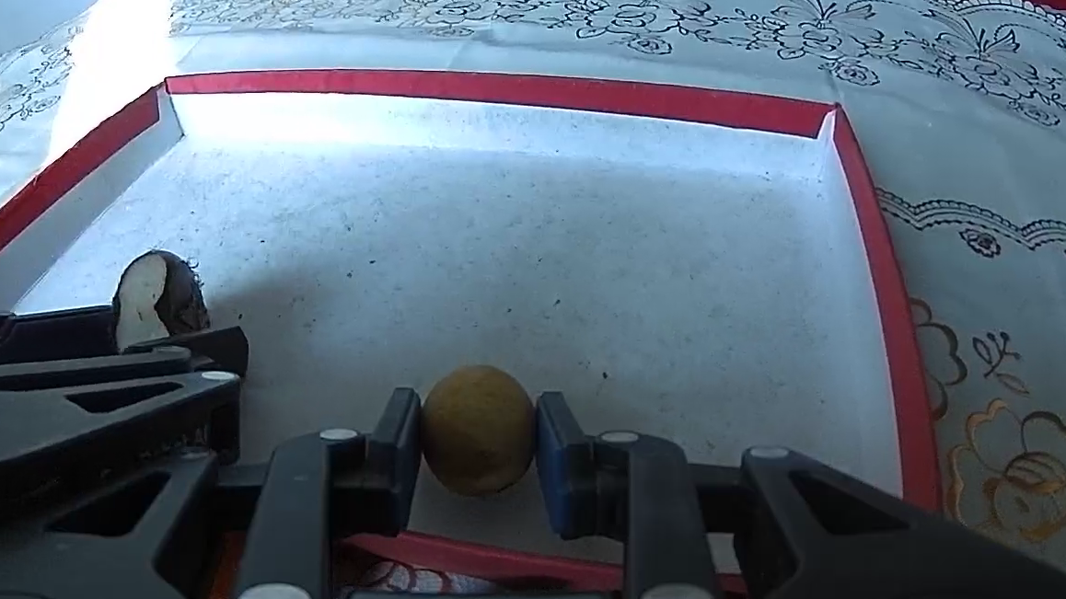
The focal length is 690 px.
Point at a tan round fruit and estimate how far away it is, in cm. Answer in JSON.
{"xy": [478, 409], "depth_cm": 12.7}
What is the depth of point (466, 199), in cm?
26.3
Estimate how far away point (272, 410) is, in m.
0.19
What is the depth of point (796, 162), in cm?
24.7
